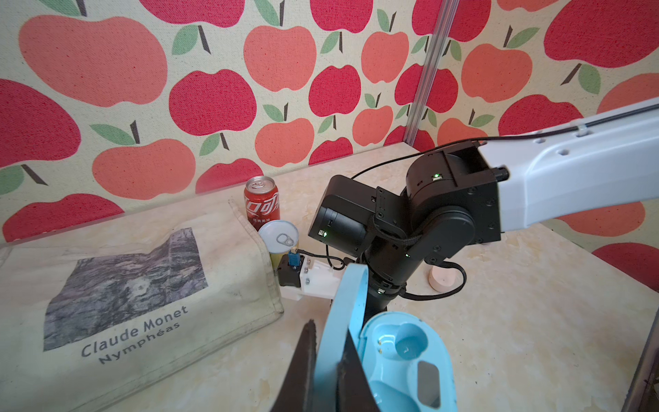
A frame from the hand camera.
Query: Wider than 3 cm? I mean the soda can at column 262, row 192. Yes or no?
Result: Yes
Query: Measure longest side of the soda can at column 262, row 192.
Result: Roughly 8.6 cm at its longest.
